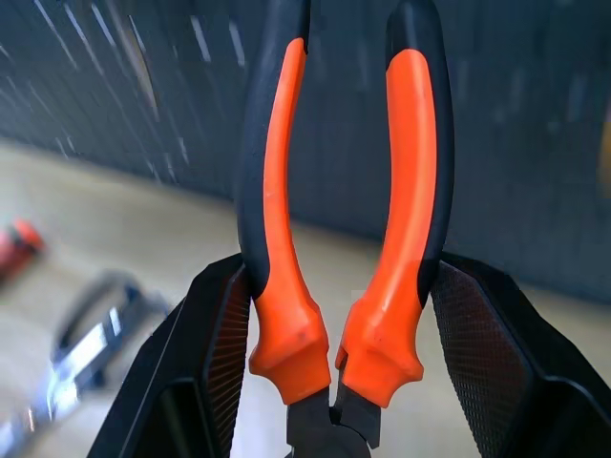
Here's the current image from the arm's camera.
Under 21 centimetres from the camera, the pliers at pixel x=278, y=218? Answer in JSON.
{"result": true}

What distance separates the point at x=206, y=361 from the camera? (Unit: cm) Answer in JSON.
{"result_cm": 6.1}

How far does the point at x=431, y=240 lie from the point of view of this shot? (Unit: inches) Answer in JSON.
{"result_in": 3.3}

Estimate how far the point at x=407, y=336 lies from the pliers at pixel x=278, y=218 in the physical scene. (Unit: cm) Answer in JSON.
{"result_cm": 3.9}

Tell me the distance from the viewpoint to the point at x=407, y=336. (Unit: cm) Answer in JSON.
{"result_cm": 8.3}

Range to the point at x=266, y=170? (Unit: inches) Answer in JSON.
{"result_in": 3.4}

